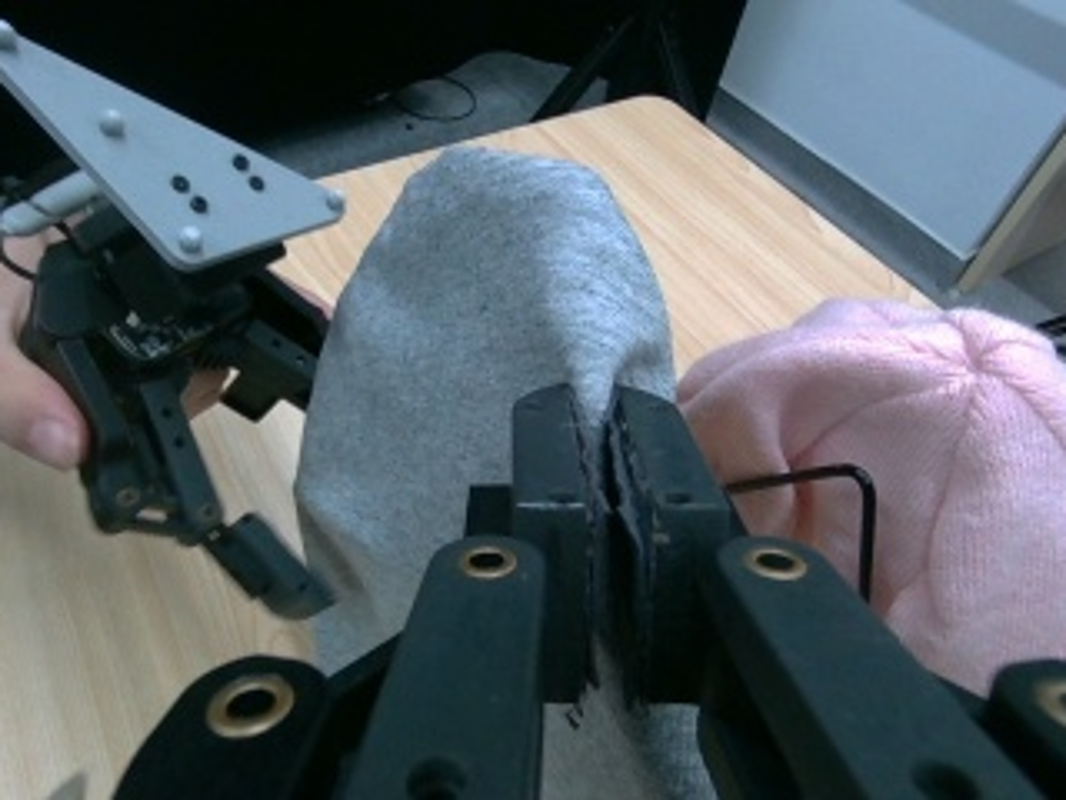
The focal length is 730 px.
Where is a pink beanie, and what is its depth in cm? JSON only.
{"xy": [924, 395], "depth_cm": 17.8}
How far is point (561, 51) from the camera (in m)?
1.819
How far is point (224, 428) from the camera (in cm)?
38.8
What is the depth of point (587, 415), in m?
0.104
